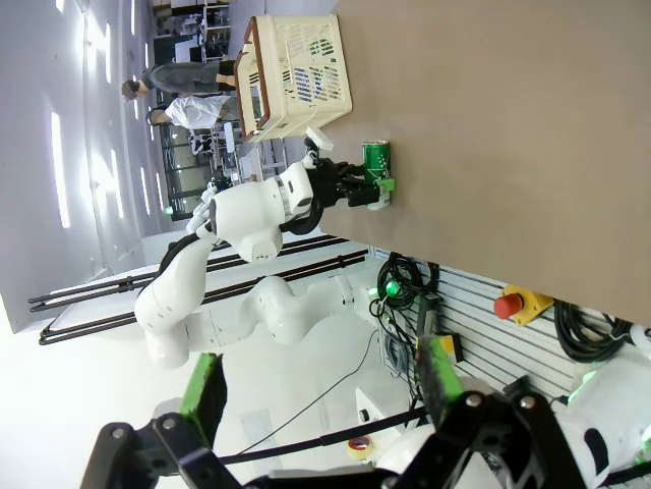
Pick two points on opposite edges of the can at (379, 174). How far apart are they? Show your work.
Real size ≈ 5.1 cm
Edge pixels: (364, 174), (390, 174)
Apparent size = 390 − 364 = 26 px
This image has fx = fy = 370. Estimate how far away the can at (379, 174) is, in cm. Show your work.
Distance = focal length × real size / apparent size = 370 × 5.1 / 26 = 72.6 cm
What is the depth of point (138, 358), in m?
1.631
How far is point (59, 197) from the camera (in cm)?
285.0
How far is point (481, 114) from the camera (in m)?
0.448
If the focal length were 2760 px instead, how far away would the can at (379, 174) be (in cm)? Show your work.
Distance = focal length × real size / apparent size = 2760 × 5.1 / 26 = 541.4 cm
